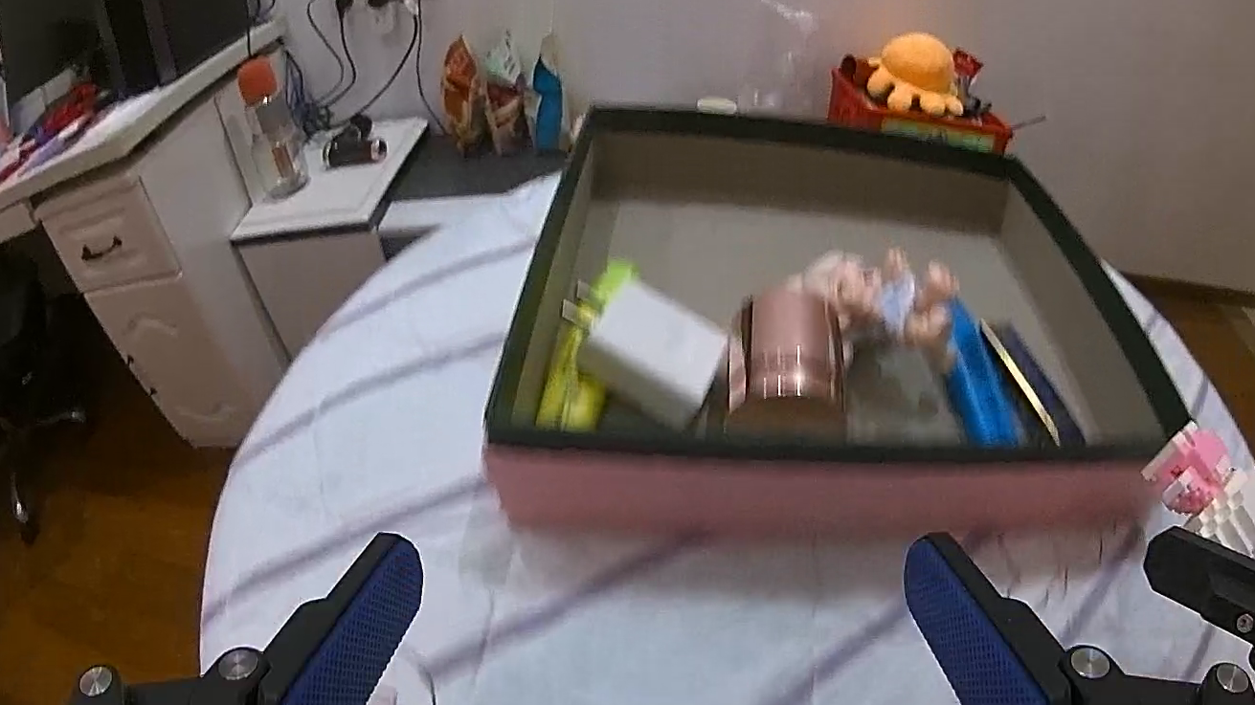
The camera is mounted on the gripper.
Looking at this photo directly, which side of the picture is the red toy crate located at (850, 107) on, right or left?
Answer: right
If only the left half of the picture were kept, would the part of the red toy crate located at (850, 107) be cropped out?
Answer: yes
